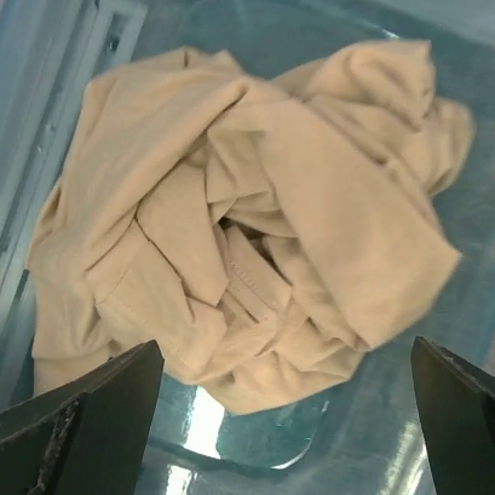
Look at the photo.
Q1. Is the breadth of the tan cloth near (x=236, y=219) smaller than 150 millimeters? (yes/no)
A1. No.

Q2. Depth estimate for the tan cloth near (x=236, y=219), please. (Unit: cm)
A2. ~23.8 centimeters.

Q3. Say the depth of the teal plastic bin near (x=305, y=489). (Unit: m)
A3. ~0.295 meters.

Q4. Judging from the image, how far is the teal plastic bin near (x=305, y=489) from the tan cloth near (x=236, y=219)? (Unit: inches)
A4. ~6.8 inches.

